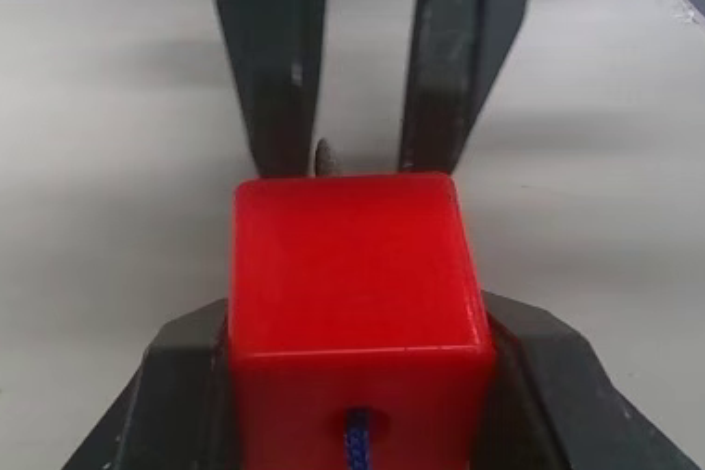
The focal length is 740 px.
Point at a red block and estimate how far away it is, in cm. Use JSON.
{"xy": [355, 298], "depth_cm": 8.1}
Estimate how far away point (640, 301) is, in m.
0.113
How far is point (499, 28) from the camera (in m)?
0.101
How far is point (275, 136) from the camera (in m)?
0.108
